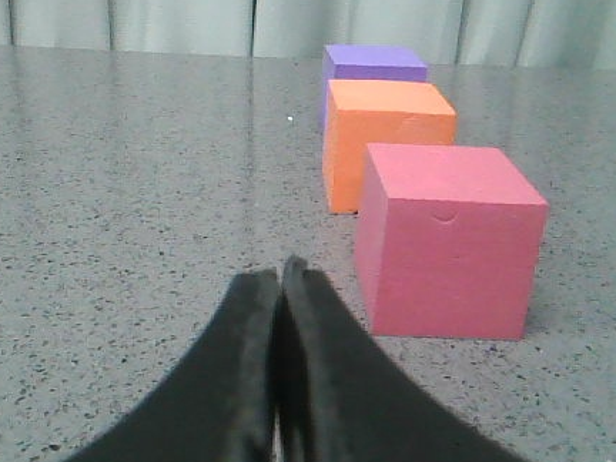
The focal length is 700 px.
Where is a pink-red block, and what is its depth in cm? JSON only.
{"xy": [452, 218], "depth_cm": 25.9}
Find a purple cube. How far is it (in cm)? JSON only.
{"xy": [348, 62], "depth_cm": 45.7}
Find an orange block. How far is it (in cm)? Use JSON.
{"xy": [385, 111], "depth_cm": 35.9}
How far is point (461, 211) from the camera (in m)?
0.258
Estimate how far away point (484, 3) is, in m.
0.709
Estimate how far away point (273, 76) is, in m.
0.649
